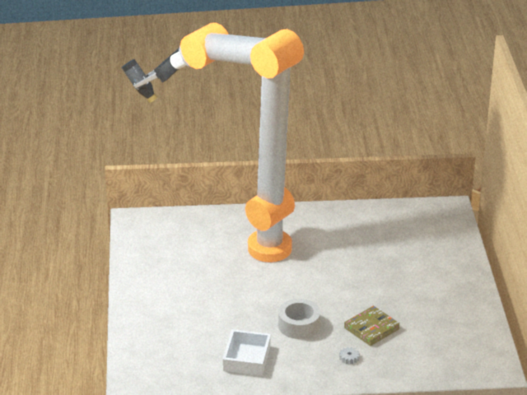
The depth at the tray @ (x=246, y=352) is 13 feet.
The spot at (x=209, y=328) appears at a camera distance of 13 feet.
The z-distance from the camera to the box @ (x=371, y=325) is 13 feet.
The depth at the spot at (x=251, y=115) is 20 feet.
The estimated depth of the bottle @ (x=137, y=77) from the camera is 14 feet.
